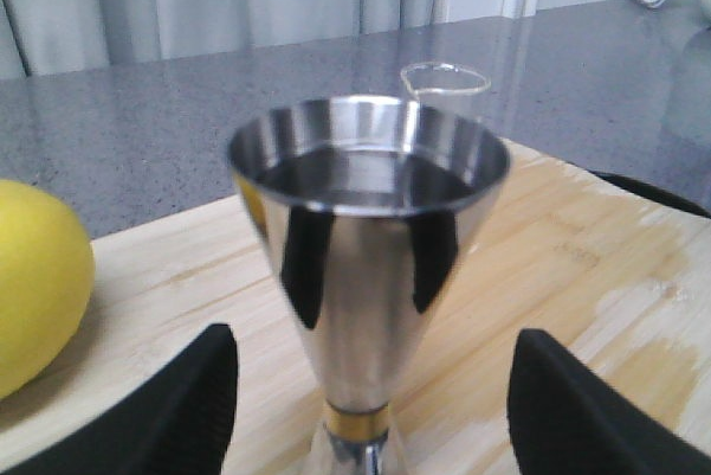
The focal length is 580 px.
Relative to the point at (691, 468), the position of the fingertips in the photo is higher.
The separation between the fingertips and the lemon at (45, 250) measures 11.5cm.
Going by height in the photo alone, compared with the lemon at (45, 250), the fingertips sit lower.
